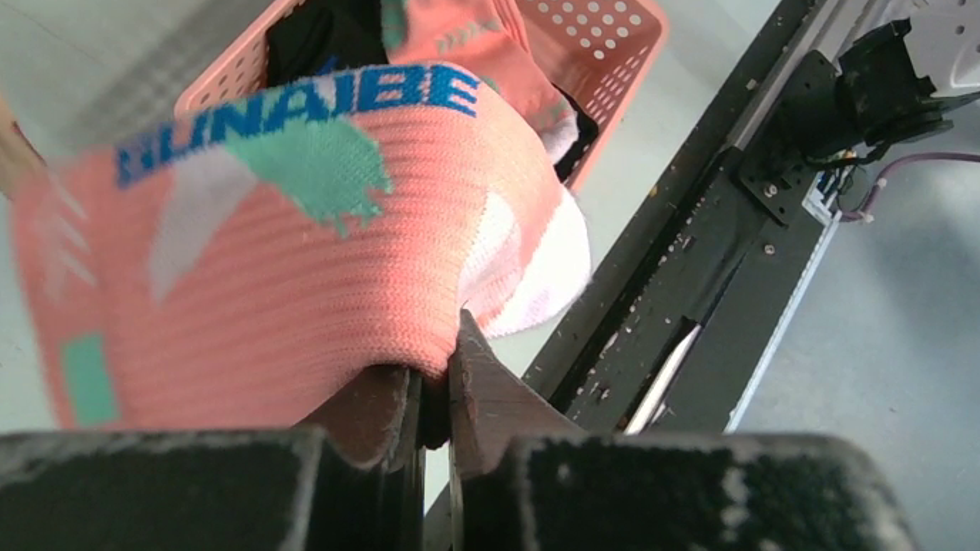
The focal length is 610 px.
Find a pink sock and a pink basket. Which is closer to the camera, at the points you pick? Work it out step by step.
Pink sock: at (258, 249), depth ≈ 12.4 cm
Pink basket: at (598, 32), depth ≈ 47.3 cm
Compare the depths: 12.4 < 47.3
Closer: pink sock
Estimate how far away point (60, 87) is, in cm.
37.5
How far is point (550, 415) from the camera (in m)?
0.08
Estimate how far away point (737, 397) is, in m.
0.49
